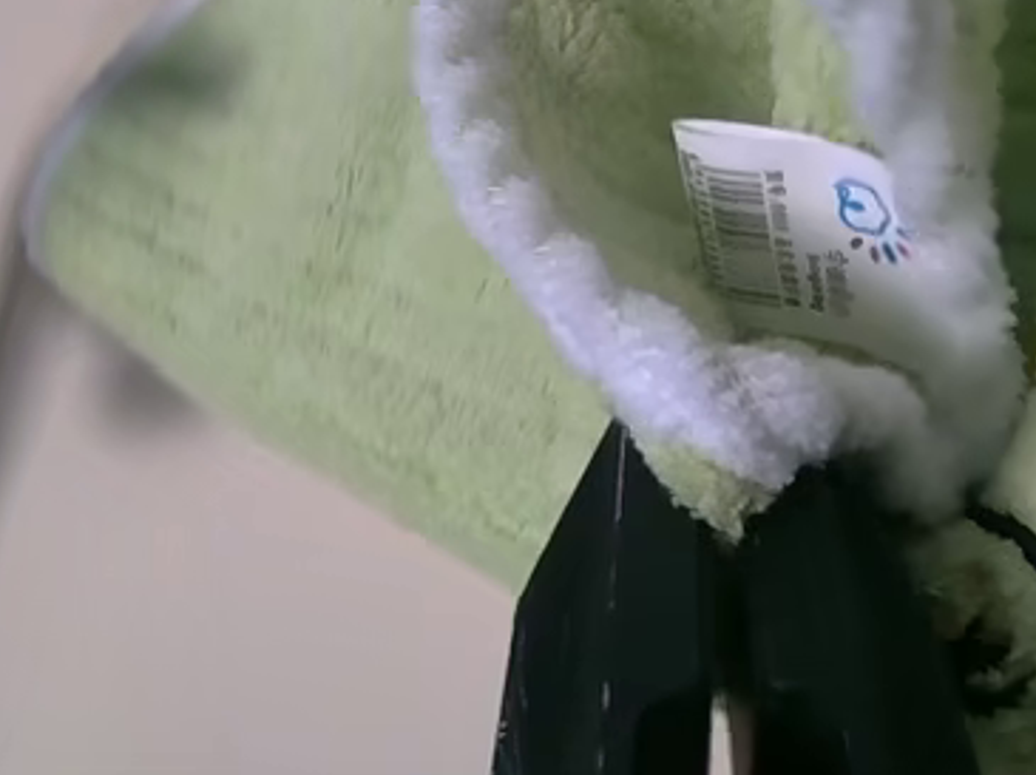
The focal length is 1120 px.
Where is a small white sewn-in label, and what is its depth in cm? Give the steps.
Location: (807, 245)
Opposite edges: (695, 222), (911, 258)
Size in pixels = sqrt((911 - 695)**2 + (258 - 222)**2) = 219 px
Physical size ~ 2.4 cm
Distance = focal length * physical size / size in pixels = 1120 * 2.4 / 219 = 12.3 cm
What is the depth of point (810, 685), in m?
0.078
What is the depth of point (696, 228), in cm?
12.4
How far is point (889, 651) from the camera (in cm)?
8.1
